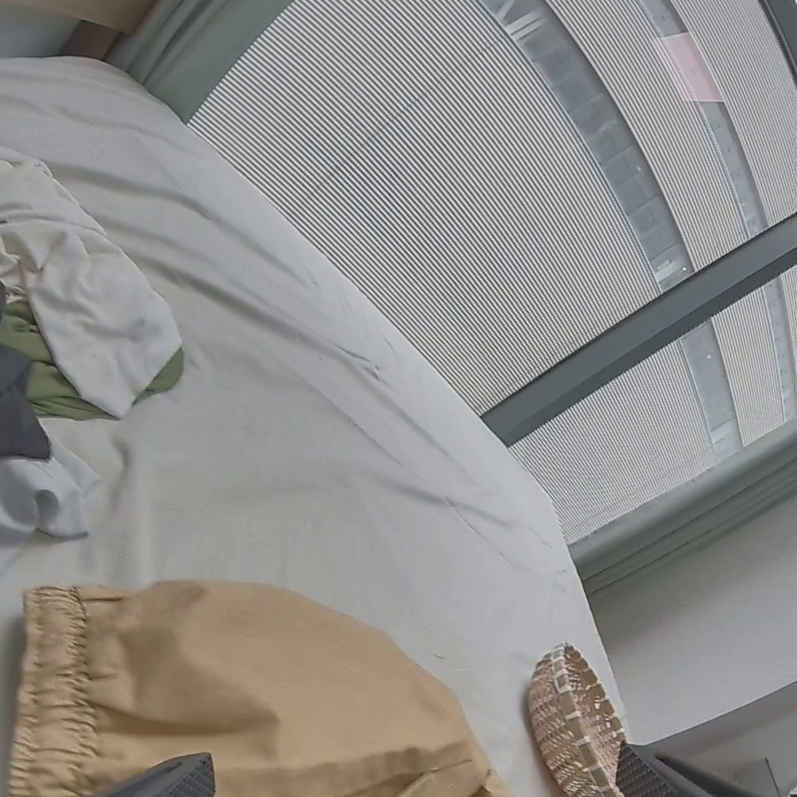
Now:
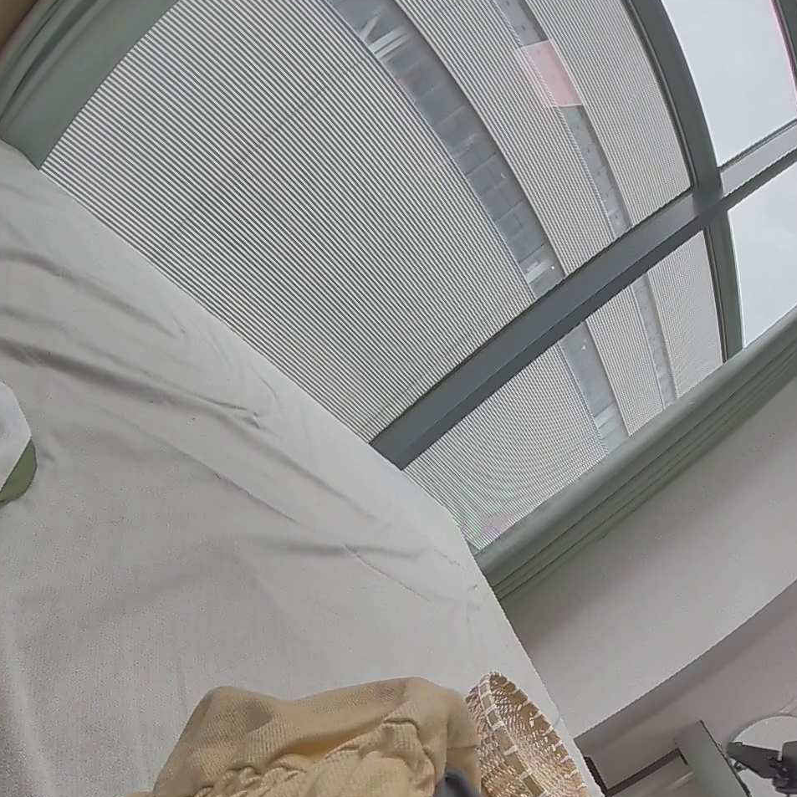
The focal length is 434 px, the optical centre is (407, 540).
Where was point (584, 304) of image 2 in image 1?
[710, 303]
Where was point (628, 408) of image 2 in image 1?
[747, 417]
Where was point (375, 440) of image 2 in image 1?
[484, 415]
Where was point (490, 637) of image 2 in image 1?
[571, 619]
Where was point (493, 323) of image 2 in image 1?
[615, 312]
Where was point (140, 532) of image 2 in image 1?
[266, 441]
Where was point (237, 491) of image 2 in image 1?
[355, 428]
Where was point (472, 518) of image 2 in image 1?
[571, 507]
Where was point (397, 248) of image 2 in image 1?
[526, 228]
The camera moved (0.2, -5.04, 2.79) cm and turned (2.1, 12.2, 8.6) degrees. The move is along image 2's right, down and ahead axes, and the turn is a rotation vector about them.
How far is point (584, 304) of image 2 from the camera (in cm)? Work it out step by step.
In image 1: (710, 303)
Lens distortion: too large to triangulate
Depth ≈ 129.9 cm
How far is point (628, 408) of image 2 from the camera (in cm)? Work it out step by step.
In image 1: (747, 417)
Lens distortion: too large to triangulate
Depth ≈ 171.2 cm
